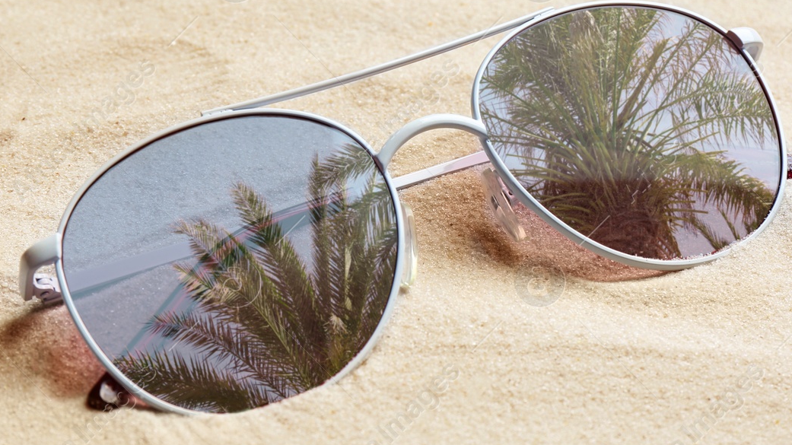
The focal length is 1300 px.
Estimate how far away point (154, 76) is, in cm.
26.7
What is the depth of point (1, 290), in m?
0.220
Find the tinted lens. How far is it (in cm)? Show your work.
Location: (233, 260)
Edge pixels: (75, 306), (394, 214)
Span in the image = √((394 - 75)² + (306 - 214)²) = 332 px
Actual span ≈ 5.5 cm
Depth = focal length · actual span / span in the image = 1300 · 5.5 / 332 = 21.5 cm
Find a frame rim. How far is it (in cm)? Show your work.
Location: (196, 124)
Edge pixels: (62, 294), (403, 218)
Span in the image = √((403 - 62)² + (294 - 218)²) = 349 px
Actual span ≈ 5.7 cm
Depth = focal length · actual span / span in the image = 1300 · 5.7 / 349 = 21.2 cm
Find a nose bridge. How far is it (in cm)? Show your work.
Location: (424, 127)
Edge pixels: (380, 147), (476, 120)
Span in the image = √((476 - 380)² + (147 - 120)²) = 100 px
Actual span ≈ 1.8 cm
Depth = focal length · actual span / span in the image = 1300 · 1.8 / 100 = 23.4 cm
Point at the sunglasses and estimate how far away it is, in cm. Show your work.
Location: (337, 234)
Edge pixels: (27, 295), (769, 94)
Span in the image = √((769 - 27)² + (295 - 94)²) = 769 px
Actual span ≈ 13.3 cm
Depth = focal length · actual span / span in the image = 1300 · 13.3 / 769 = 22.5 cm
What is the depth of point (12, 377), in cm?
20.7
